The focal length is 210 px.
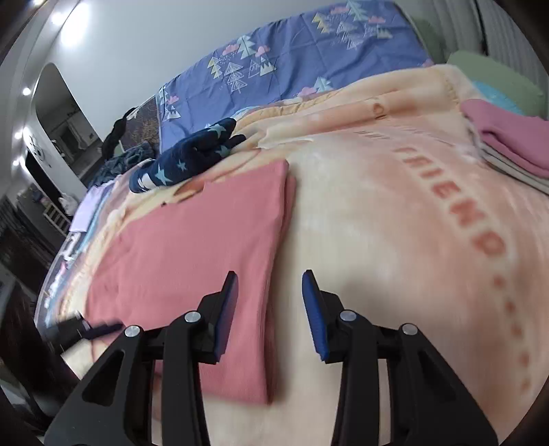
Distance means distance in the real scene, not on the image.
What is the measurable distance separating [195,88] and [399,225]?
3.885 feet

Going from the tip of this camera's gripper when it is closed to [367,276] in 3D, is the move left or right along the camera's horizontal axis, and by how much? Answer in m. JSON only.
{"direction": "right", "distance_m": 0.066}

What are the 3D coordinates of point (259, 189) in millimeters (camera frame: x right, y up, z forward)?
(-16, 41, 254)

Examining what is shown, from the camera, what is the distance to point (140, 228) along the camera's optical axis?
36.3cm

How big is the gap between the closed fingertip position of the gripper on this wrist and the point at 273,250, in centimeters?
5.7

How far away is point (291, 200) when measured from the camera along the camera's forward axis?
0.224 m

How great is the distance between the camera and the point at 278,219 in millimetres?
198

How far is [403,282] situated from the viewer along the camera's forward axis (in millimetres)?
116

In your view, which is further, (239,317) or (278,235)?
(278,235)

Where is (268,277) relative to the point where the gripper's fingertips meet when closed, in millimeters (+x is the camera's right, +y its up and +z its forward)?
(-4, -8, 39)

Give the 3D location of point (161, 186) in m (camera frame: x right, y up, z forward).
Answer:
(-0.285, 0.093, 0.481)

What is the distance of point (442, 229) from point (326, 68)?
91.3 centimetres

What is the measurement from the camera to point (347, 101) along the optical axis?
437 millimetres

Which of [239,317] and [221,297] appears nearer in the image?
[221,297]

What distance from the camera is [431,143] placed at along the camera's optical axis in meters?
0.198

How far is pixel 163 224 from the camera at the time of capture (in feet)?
1.081

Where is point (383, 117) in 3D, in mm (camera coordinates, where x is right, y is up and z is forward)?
(243, 231, 372)

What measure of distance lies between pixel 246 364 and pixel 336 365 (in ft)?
0.204

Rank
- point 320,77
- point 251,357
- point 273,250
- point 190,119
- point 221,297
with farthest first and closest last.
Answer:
point 190,119
point 320,77
point 273,250
point 251,357
point 221,297

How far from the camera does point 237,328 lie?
14.6cm

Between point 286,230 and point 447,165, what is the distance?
18.3 cm

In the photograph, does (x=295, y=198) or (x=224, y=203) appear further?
(x=224, y=203)

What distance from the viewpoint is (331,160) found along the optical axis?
0.246 m

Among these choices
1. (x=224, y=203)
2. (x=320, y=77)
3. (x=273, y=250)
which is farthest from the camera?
(x=320, y=77)

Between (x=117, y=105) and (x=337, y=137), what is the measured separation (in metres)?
1.751

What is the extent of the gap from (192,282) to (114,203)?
0.798 m

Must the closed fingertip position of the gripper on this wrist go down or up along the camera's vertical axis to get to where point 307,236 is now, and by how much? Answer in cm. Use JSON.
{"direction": "up", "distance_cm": 2.4}
